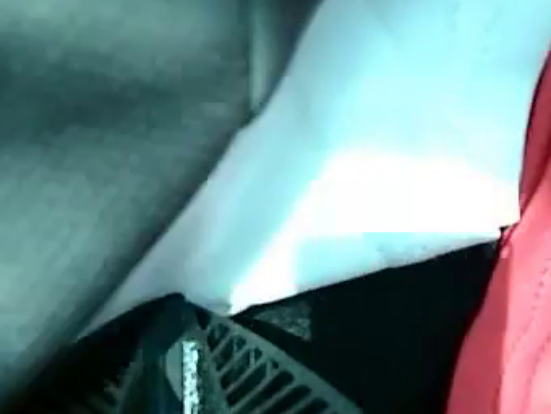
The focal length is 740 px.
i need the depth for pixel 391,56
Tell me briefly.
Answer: Depth: 121 mm.
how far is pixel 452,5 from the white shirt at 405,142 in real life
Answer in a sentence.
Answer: They're about 23 mm apart.
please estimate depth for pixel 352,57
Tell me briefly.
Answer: About 120 mm.
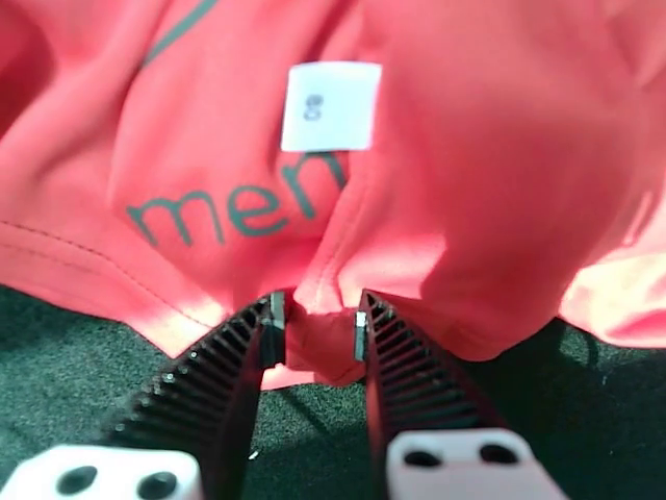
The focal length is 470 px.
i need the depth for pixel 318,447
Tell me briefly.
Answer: Depth: 170 mm.
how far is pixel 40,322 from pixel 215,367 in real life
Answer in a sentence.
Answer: They're about 82 mm apart.
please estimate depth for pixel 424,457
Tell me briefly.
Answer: About 77 mm.
